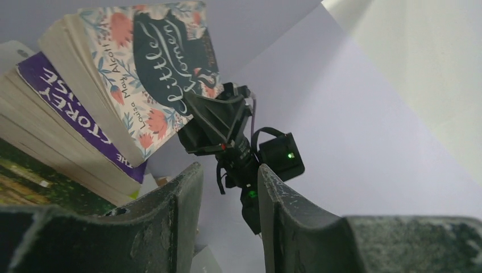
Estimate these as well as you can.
> If I wanted my jaws lined up with the book @ (129, 54), how far would I slide sideways? Round it.
0.10 meters to the left
> How far in front of the tool tip does the book @ (129, 54) sit along the gripper's pointing direction, ignoring sideways offset? Round it.
around 0.13 meters
